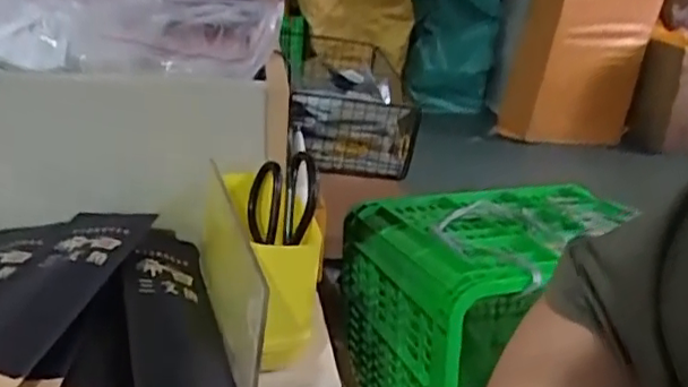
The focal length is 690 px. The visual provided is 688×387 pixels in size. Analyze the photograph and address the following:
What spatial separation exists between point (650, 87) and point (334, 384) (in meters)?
2.311

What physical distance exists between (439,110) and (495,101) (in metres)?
0.220

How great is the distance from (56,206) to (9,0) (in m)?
0.187

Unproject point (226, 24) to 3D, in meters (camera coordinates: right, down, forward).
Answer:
(-0.110, -0.159, 0.649)

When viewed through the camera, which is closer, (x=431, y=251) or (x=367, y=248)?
(x=431, y=251)

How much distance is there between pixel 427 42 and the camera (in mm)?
2464

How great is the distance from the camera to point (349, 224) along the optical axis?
0.965m

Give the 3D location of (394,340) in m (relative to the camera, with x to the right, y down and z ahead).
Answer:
(0.059, 0.173, 0.813)

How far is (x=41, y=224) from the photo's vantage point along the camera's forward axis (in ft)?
1.994

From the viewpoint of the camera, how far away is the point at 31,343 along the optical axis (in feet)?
1.443

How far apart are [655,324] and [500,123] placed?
2.608 m

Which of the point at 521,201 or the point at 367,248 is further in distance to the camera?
the point at 521,201

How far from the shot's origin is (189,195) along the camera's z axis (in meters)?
0.604

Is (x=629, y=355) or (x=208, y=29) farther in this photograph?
(x=208, y=29)

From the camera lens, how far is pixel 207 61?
0.596m

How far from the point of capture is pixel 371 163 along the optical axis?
74.8 centimetres

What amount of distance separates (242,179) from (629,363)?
15.19 inches

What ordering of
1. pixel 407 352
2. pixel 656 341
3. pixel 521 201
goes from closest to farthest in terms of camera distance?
pixel 656 341
pixel 407 352
pixel 521 201

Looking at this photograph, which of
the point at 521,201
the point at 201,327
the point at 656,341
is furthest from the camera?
the point at 521,201

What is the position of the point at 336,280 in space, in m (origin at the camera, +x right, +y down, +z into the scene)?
(-0.011, 0.129, 1.028)

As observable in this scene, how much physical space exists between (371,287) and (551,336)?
0.558m

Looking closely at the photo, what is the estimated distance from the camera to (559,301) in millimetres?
367

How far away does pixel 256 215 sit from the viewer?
0.618 meters
